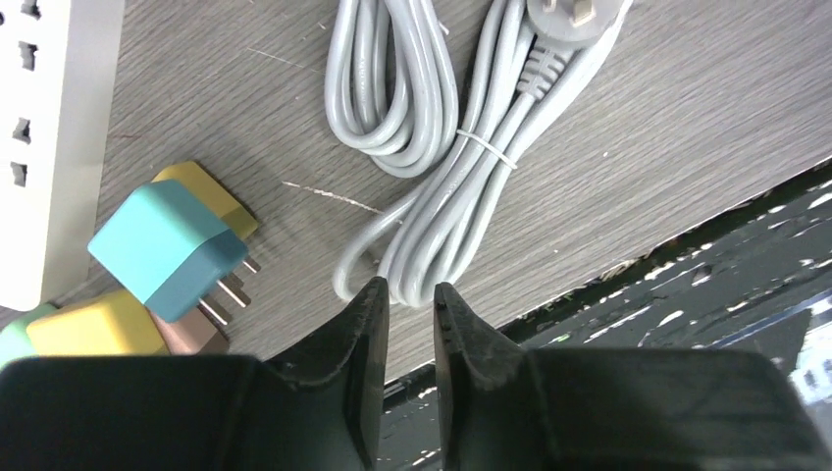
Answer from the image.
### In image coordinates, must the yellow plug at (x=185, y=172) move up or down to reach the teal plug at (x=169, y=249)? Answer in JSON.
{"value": "down"}

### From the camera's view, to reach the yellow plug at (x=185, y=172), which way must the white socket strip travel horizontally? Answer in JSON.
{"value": "right"}

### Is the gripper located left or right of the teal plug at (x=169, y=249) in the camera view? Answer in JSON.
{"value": "right"}

